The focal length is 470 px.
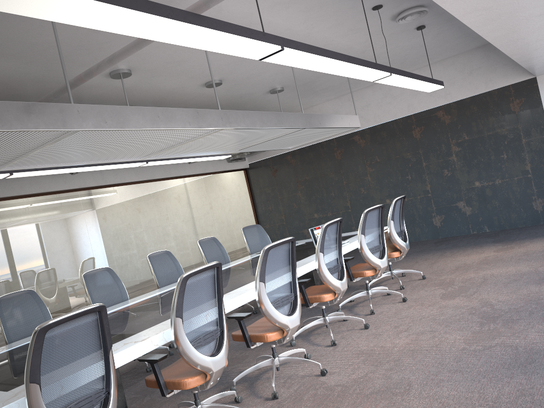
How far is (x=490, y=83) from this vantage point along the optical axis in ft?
28.0

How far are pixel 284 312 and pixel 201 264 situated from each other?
21.4 feet

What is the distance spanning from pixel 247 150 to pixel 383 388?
453 centimetres

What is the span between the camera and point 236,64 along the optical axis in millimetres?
6230

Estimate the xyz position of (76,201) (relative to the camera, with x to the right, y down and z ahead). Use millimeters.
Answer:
(-3350, -41, 8083)

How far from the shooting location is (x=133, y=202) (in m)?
9.02

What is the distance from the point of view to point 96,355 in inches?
102

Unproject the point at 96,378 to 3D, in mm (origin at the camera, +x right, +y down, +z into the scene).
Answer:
(-961, 958, 2586)

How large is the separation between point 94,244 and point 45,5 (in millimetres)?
6839

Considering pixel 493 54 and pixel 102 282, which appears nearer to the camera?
pixel 102 282

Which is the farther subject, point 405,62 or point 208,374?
point 405,62

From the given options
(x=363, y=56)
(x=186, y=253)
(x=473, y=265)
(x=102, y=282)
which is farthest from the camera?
(x=186, y=253)

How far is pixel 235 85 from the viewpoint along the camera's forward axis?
24.0 feet

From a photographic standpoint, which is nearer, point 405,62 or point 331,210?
point 405,62

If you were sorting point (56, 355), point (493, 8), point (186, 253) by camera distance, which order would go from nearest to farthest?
point (56, 355), point (493, 8), point (186, 253)

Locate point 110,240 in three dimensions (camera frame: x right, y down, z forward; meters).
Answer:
(-2.91, 0.66, 8.47)

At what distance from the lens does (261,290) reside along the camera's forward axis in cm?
365

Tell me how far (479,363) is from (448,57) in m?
6.87

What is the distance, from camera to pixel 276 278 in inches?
152

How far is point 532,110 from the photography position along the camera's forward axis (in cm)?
821

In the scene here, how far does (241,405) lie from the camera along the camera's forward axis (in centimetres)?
362

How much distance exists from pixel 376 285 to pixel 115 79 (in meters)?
4.37

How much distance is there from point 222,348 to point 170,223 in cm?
668
